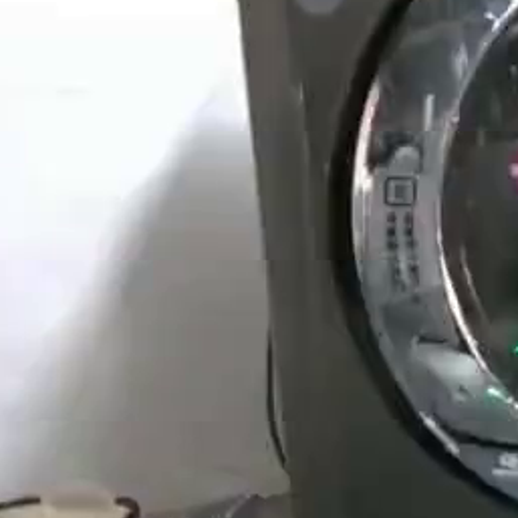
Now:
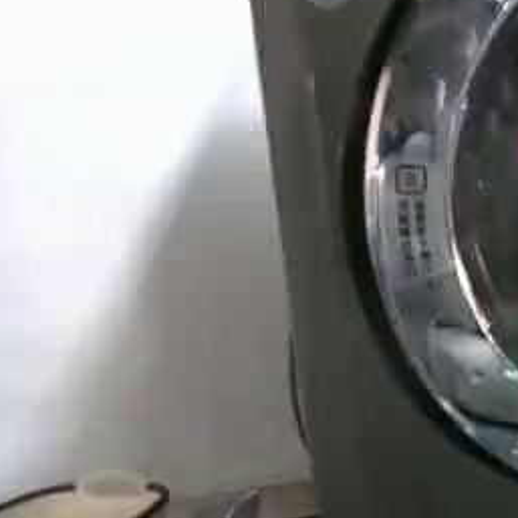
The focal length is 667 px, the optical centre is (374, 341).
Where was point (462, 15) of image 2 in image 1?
[452, 28]
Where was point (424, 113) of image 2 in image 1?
[413, 127]
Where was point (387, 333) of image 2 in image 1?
[371, 349]
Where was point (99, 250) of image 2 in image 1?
[73, 257]
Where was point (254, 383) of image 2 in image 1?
[229, 396]
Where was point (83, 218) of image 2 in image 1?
[58, 223]
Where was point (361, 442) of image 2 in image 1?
[341, 460]
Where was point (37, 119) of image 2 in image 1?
[13, 121]
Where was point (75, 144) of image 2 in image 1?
[52, 147]
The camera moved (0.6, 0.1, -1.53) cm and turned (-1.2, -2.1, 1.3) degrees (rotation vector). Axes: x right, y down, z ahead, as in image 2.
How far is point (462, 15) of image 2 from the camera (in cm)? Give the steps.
Same point in image 1: (452, 28)
Lens distortion: small
Without the rotation = (452, 28) rotated by (1.2, 2.1, -1.3) degrees = (470, 7)
Disparity in x = 470 - 462 = 8 px, too small to triangulate
Depth ≈ 48.6 cm
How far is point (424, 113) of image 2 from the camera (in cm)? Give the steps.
Same point in image 1: (413, 127)
Lens distortion: small
Without the rotation = (413, 127) rotated by (1.2, 2.1, -1.3) degrees = (433, 110)
Disparity in x = 433 - 424 = 9 px, too small to triangulate
Depth ≈ 49.4 cm
